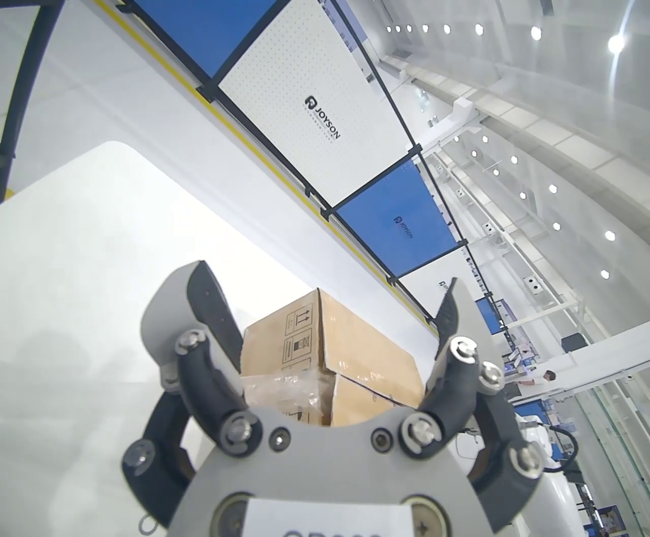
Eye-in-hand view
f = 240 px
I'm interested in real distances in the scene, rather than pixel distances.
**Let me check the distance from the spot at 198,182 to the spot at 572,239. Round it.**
7.2 m

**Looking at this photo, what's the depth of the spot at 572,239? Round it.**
5.1 m

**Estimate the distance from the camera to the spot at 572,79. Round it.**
3.6 m

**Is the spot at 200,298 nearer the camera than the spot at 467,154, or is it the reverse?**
the spot at 200,298

